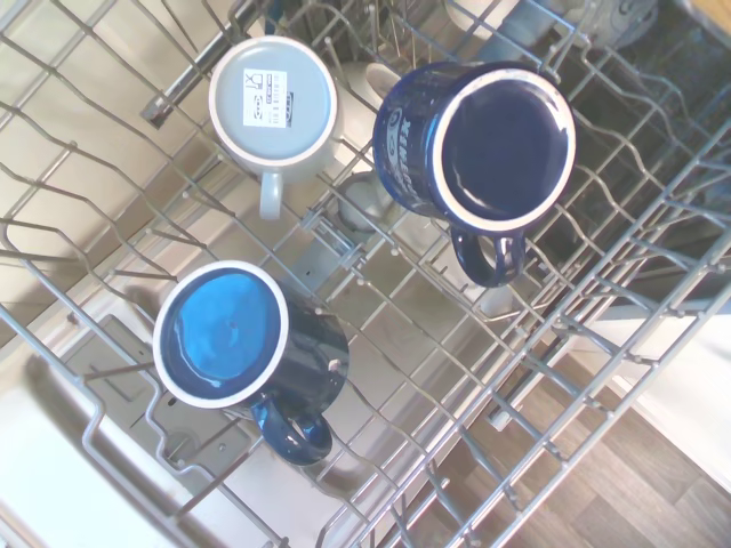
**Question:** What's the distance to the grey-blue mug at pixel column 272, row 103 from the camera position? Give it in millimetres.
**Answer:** 411 mm

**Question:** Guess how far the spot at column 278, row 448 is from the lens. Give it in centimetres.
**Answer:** 37.4 cm

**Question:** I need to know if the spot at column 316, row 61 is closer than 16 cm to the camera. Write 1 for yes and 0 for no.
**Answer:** 0

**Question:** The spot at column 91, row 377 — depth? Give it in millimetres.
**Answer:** 364 mm

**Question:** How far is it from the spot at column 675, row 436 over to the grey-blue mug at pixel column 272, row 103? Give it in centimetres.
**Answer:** 85.6 cm

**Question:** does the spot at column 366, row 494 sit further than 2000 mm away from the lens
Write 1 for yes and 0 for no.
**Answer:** 0

